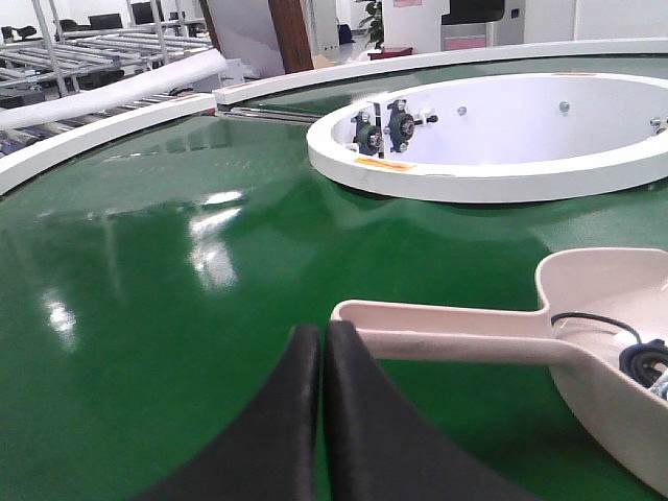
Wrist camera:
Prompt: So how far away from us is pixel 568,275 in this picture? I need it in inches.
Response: Roughly 14.4in.

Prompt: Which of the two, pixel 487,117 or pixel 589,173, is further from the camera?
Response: It's pixel 487,117.

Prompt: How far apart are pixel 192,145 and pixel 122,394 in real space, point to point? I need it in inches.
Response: Somewhere around 28.5in.

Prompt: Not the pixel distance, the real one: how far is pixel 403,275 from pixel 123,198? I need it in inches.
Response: My estimate is 18.7in.

